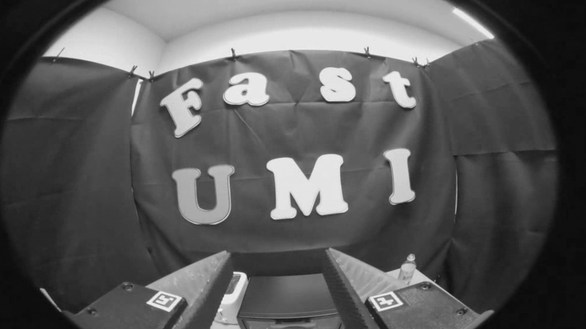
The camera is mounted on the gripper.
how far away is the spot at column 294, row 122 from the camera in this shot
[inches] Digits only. 35.8
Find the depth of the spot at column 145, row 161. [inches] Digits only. 30.8
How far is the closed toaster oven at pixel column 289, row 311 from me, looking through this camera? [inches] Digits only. 12.5
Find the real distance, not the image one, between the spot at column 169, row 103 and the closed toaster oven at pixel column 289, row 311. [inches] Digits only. 48.7
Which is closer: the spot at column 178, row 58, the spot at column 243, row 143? spot at column 243, row 143
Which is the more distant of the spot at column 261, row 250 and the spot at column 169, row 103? spot at column 169, row 103
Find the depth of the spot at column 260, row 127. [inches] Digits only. 35.1
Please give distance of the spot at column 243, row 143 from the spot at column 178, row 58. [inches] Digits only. 41.9
